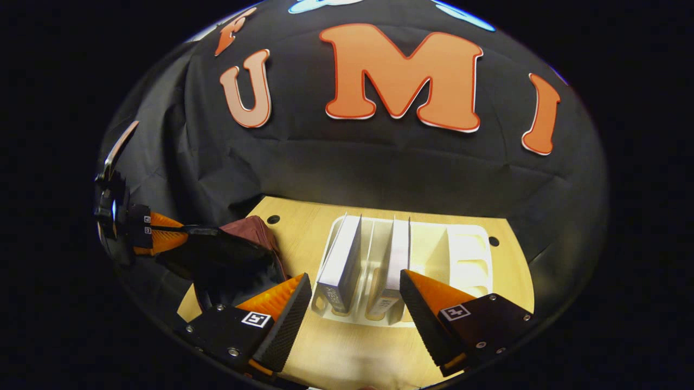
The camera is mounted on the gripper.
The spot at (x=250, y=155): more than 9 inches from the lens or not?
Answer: yes
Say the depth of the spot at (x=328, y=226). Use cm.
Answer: 60.6 centimetres
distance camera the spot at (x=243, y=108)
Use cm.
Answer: 42.0 centimetres
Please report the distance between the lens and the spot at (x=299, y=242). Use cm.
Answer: 54.2 centimetres
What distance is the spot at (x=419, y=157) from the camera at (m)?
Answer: 0.430 metres
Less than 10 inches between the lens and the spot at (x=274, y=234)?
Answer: no
